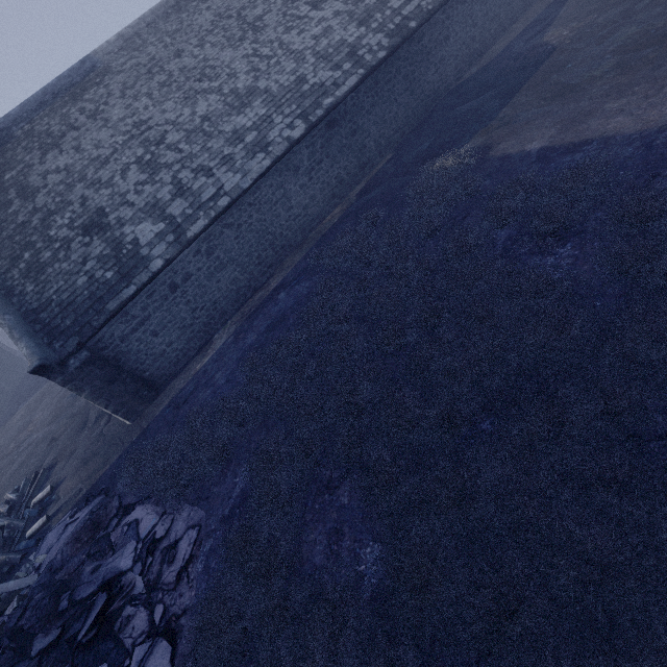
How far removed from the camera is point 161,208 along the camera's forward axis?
11203 mm

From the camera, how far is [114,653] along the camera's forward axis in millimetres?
5512

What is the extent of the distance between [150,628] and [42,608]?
2.79m

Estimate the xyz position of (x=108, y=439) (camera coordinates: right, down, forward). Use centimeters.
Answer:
(-776, 366, 1152)

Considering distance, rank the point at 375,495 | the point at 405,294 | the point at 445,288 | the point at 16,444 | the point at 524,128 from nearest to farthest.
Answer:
1. the point at 375,495
2. the point at 445,288
3. the point at 405,294
4. the point at 524,128
5. the point at 16,444

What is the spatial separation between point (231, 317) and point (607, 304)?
10.8 metres

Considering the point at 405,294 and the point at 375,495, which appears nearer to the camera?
the point at 375,495

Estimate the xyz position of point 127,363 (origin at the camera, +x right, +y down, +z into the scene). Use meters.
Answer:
(-6.81, 0.98, 11.04)

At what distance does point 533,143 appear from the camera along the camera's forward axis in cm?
866

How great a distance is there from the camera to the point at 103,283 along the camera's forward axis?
34.6 feet

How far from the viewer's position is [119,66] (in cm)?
1307

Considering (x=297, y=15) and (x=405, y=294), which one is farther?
(x=297, y=15)

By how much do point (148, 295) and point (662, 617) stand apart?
12387 mm

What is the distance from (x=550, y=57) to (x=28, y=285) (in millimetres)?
18818

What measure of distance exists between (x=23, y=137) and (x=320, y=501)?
16.3 meters

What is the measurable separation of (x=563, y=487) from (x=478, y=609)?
1.52 metres

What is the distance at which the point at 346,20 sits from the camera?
43.7 feet

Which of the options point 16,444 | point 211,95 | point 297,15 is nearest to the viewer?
point 211,95

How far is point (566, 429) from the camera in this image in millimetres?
3936

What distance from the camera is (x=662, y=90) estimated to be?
7.21 m

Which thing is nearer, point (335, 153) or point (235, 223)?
point (235, 223)

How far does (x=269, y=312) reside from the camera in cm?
1091

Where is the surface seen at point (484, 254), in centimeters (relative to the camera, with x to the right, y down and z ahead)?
(293, -153, 649)
